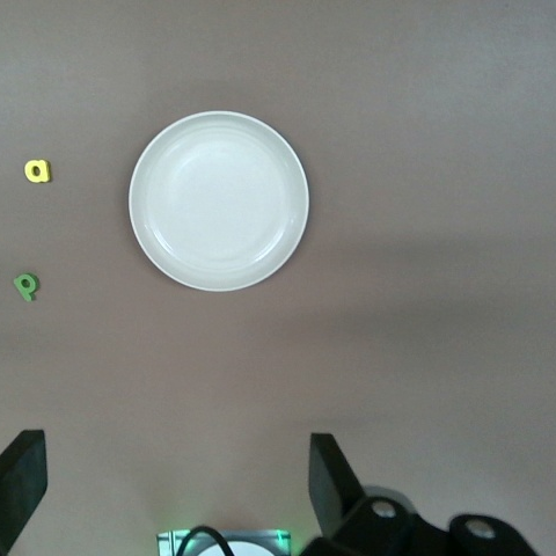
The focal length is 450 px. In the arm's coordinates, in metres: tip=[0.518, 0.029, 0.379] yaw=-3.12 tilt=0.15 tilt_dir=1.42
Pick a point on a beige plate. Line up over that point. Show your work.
Beige plate: pixel (219, 200)
Spot straight below the gripper: (206, 247)
Gap right in the image ≈ 0.015 m
Gap up in the image ≈ 0.054 m
Image right, in the arm's axes = (cos(yaw), sin(yaw)) = (cos(-3.12), sin(-3.12)) = (-1.000, -0.022)
Image up, in the arm's axes = (-sin(yaw), cos(yaw)) = (0.022, -1.000)
Move = gap right × image right + gap up × image up = 0.015 × (-1.000, -0.022) + 0.054 × (0.022, -1.000) = (-0.014, -0.054) m
New position = tip + move = (0.518, 0.029) + (-0.014, -0.054) = (0.504, -0.025) m
Distance to move = √((-0.014)² + (-0.054)²) = 0.056 m
Lined up already (within 0.02 m)? 0.056 ≥ 0.02, so no
